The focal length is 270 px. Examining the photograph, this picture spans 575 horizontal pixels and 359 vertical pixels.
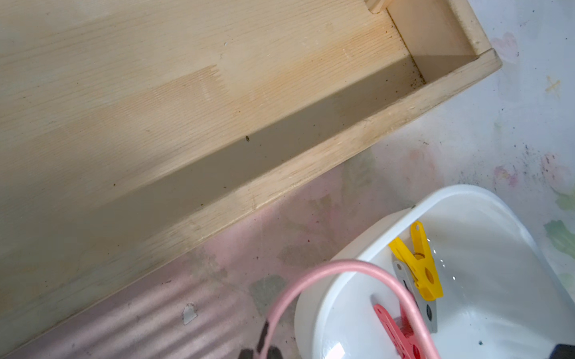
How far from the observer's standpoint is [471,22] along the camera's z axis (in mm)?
223

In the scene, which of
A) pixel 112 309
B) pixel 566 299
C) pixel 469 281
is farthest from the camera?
pixel 469 281

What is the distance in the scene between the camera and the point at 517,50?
1.064 ft

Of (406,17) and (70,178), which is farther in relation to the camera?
(406,17)

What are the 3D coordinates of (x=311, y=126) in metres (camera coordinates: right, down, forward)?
(0.017, -0.038, 0.217)

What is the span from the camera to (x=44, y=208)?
150mm

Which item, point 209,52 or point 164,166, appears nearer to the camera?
point 164,166

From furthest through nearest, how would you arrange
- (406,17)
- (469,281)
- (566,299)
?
(406,17) > (469,281) > (566,299)

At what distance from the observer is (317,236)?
8.09 inches

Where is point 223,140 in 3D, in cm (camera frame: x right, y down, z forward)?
(-4.8, -2.6, 19.3)

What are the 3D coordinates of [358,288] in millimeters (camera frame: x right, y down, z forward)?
(52, 78, 203)

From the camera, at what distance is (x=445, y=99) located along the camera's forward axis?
205mm

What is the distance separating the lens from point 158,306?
16.0 cm

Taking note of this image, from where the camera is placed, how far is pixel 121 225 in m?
0.161

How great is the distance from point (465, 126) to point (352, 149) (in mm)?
165

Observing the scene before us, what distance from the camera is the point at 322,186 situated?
0.214m

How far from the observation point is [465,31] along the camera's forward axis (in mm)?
223

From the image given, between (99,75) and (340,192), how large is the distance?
0.629ft

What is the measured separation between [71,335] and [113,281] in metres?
0.061

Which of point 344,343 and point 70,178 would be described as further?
point 344,343

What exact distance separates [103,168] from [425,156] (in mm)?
256

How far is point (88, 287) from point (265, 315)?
0.363ft

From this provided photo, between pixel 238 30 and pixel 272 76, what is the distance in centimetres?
4.3
